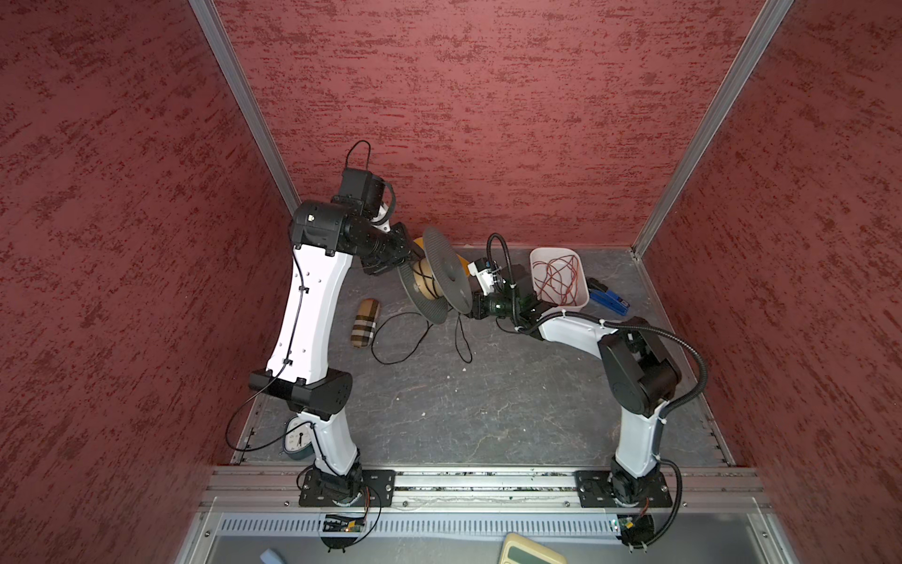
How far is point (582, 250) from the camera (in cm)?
123.2
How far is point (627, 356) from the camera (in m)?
0.52
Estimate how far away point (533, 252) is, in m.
1.14
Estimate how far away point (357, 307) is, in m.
1.05
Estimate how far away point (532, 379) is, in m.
0.93
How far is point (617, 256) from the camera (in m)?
1.22
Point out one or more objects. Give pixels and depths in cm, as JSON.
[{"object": "blue stapler", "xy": [607, 298], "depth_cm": 106.1}, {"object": "red cable", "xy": [563, 270], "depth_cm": 116.4}, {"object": "plaid fabric glasses case", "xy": [368, 311], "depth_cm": 101.8}]
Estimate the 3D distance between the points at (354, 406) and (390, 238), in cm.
51.2
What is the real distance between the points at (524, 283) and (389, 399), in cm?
47.3
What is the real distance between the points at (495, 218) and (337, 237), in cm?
79.1
